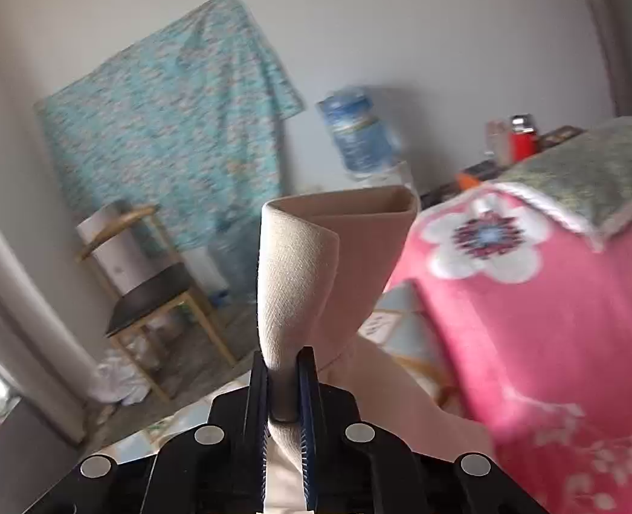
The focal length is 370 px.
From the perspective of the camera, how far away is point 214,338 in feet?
4.926

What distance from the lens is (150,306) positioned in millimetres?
1276

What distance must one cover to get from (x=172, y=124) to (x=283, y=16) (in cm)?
77.0

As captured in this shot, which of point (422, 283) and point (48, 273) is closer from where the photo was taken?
point (422, 283)

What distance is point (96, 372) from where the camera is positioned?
1.490 metres

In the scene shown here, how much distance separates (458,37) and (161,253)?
6.663 ft

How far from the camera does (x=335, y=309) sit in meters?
0.128

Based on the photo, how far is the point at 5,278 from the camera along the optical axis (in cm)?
129.1

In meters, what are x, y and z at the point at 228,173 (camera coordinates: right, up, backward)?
(-0.439, 0.429, -1.819)

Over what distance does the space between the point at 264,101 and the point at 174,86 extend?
0.458m

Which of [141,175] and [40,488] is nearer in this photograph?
[40,488]

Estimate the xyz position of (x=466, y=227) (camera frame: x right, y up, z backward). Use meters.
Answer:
(0.258, 0.052, -0.596)

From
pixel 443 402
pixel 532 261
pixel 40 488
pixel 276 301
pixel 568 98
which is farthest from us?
pixel 568 98

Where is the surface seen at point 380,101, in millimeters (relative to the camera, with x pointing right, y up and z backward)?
(341, 787, -1756)

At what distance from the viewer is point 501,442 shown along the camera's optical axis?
28.8 cm

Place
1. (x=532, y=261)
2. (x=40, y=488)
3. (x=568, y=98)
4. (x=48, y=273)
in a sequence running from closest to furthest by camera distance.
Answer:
1. (x=532, y=261)
2. (x=40, y=488)
3. (x=48, y=273)
4. (x=568, y=98)

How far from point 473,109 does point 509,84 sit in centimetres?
30.4

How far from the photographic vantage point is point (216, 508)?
67mm

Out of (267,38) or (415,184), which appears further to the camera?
(415,184)

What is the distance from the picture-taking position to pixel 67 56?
1380mm

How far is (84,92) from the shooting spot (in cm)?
150.1

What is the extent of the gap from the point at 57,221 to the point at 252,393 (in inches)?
80.68

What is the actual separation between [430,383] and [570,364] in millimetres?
160
